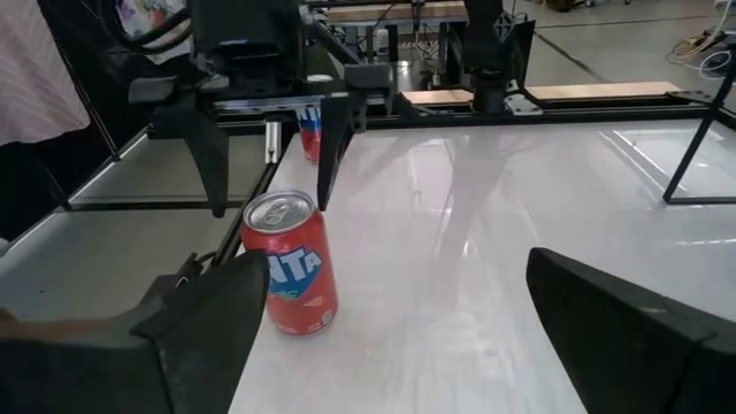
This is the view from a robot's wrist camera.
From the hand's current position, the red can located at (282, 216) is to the left.
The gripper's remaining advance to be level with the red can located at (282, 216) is 0.162 metres.
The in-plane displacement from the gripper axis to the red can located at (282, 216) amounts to 0.073 metres to the left and 0.051 metres down.
